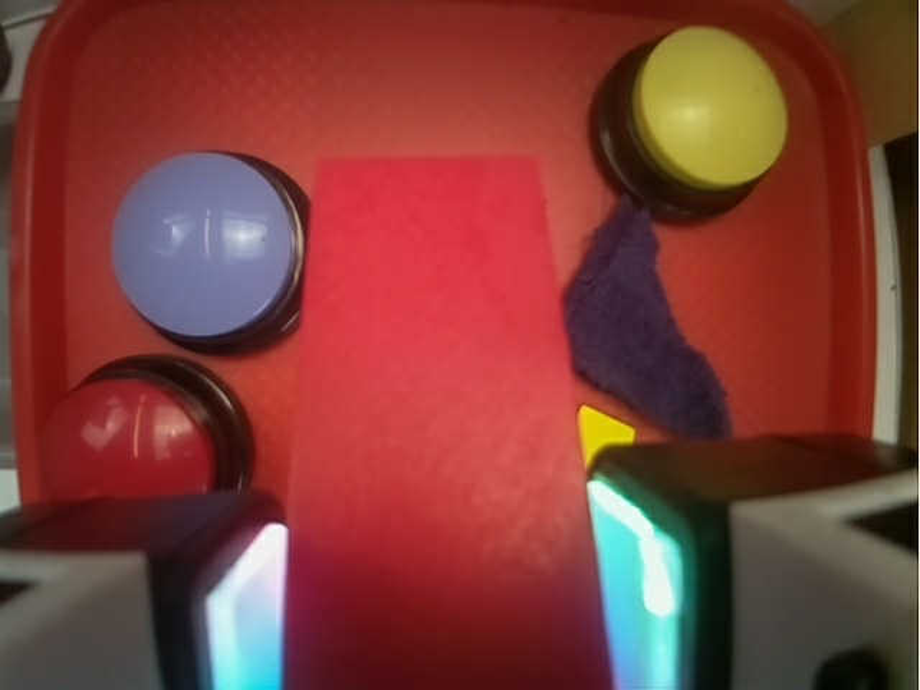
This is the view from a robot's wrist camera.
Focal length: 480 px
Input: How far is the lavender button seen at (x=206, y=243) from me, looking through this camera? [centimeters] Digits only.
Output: 17.6
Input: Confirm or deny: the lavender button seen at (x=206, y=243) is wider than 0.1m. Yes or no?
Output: no
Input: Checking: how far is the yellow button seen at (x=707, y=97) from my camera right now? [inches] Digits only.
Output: 7.2
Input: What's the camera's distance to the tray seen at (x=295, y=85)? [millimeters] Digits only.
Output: 209
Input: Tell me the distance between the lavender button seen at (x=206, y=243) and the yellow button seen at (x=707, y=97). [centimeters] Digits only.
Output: 20.7
